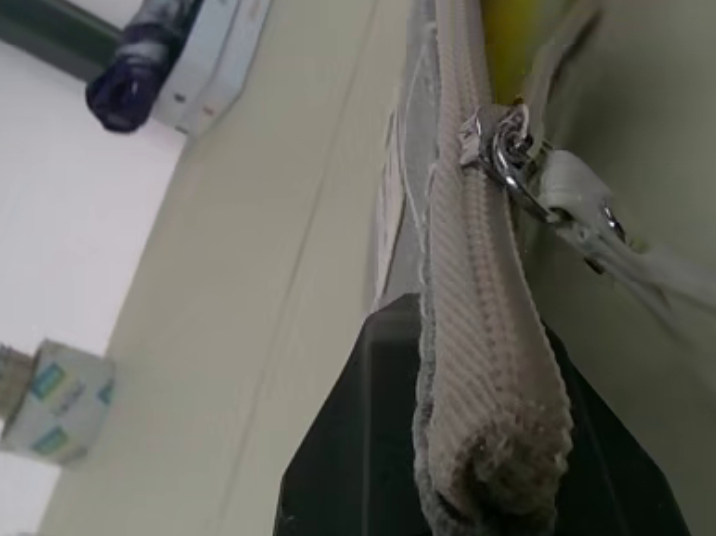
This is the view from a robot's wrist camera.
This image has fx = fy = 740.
Of the spot at x=427, y=347 and the spot at x=336, y=128, which one is farther from the camera? Answer: The spot at x=336, y=128, I'd say.
What's the range from the camera to the spot at x=479, y=229? [inches] Answer: 2.8 in from the camera.
how far behind the spot at x=629, y=488, depth-wise, is the spot at x=271, y=290? [inches] Answer: Just about 11.6 in.
What's the camera's distance to the spot at x=447, y=151? [inches] Answer: That's 3.2 in.
Can you estimate how far the spot at x=49, y=43 is from the spot at x=629, y=488? [inches] Answer: About 39.6 in.
Compute the depth of the spot at x=49, y=43 in camera coordinates. [inches] Answer: Its depth is about 36.6 in.
What's the distance between the spot at x=447, y=151 and the spot at x=479, y=229? [inches] Answer: The distance is about 0.5 in.
